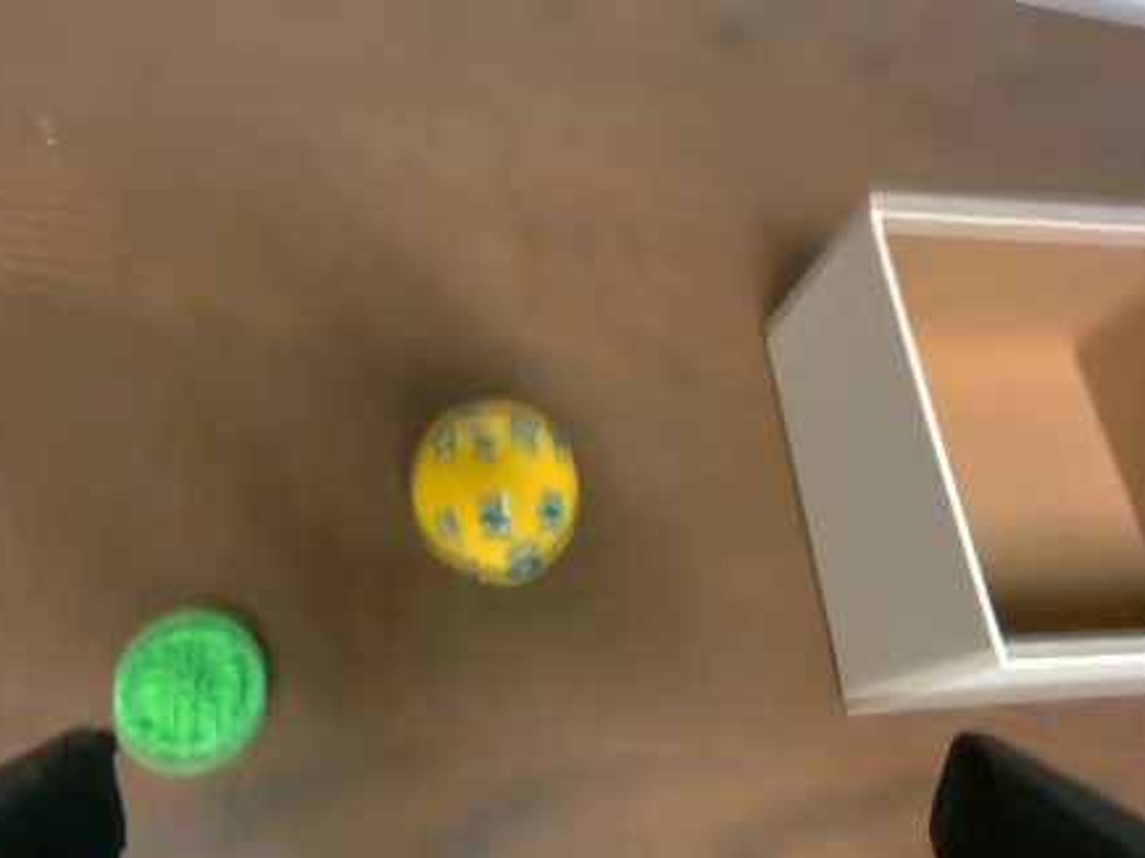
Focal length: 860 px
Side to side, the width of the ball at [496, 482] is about 62 mm.
